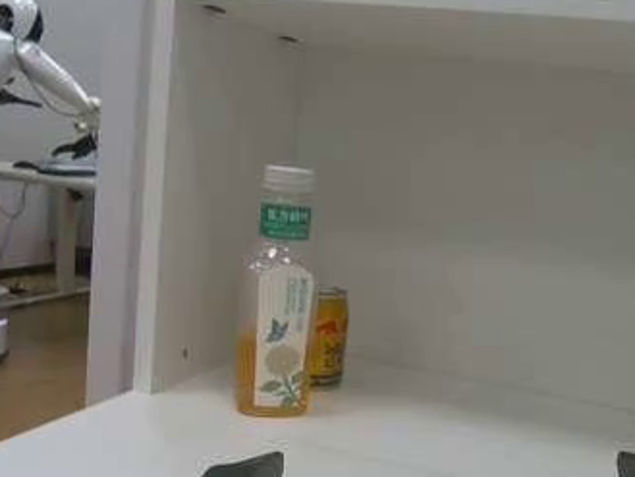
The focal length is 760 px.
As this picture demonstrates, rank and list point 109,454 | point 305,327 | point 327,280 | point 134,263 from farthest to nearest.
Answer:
point 134,263 → point 327,280 → point 305,327 → point 109,454

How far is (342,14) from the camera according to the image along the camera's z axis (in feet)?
2.022

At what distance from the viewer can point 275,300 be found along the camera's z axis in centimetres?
61.1

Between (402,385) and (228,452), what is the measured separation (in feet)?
0.824

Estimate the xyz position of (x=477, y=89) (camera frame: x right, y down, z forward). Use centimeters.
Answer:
(16.3, -15.0, 76.6)

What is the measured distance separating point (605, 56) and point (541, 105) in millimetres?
114

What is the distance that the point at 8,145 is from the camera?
14.810ft

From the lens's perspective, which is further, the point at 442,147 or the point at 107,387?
the point at 107,387

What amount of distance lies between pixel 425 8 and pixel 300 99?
0.311 meters

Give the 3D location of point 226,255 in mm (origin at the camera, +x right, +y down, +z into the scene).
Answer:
(-85, 18, 748)

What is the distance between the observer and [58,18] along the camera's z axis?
4.891 meters

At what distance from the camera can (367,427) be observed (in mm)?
622

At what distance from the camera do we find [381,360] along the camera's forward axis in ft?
2.707

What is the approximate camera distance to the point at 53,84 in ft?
10.072

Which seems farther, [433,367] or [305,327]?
[433,367]

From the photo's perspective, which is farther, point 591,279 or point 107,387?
point 107,387

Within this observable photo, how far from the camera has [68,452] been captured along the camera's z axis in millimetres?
529

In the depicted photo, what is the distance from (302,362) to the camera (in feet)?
2.048

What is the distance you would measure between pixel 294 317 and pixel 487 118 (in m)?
0.304

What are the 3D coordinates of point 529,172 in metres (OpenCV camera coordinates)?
(0.214, -0.066, 0.749)

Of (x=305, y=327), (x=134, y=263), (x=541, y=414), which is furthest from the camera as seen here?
(x=134, y=263)

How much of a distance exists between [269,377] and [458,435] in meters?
0.164

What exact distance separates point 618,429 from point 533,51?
349 millimetres
